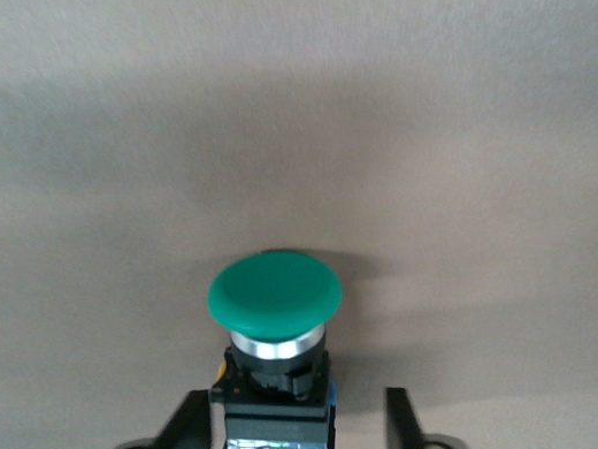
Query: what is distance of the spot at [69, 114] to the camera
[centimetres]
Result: 13.5 centimetres.
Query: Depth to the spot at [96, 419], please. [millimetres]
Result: 182 millimetres.
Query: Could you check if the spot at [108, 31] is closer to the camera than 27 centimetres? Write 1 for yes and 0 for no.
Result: 1
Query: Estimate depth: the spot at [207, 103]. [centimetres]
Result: 13.0 centimetres.
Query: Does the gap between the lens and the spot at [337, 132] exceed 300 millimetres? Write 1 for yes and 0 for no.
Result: 0
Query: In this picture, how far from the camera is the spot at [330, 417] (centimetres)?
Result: 14.3 centimetres.
